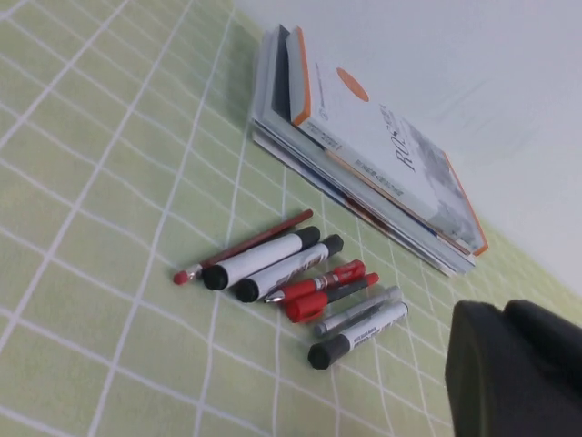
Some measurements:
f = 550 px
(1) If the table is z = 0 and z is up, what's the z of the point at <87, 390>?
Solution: Its height is 0.0 inches.
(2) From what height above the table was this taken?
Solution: The camera is at 8.3 inches.
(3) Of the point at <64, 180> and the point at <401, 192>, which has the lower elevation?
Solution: It's the point at <64, 180>.
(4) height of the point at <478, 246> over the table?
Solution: It's 2.0 inches up.
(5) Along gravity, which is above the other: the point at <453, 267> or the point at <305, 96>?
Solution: The point at <305, 96> is higher.
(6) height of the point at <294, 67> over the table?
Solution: Its height is 1.9 inches.
